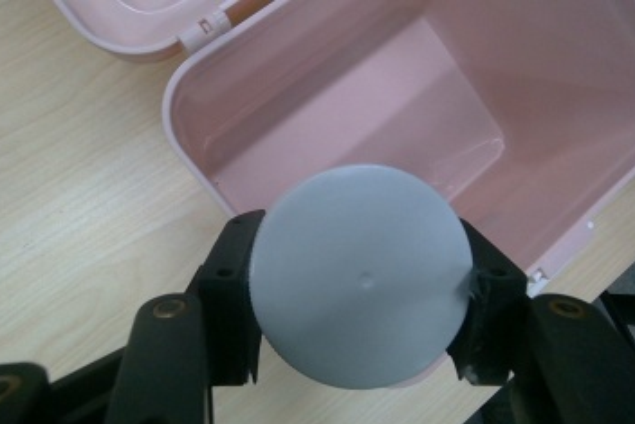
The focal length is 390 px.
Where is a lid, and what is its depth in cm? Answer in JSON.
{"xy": [141, 29], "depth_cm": 15.8}
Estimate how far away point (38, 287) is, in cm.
24.6
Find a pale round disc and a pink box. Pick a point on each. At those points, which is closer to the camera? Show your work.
Pale round disc: at (361, 264), depth: about 7.8 cm
Pink box: at (513, 98), depth: about 28.2 cm
Compare the depths: 7.8 < 28.2
Closer: pale round disc
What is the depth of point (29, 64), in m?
0.24
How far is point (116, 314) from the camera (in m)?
0.26
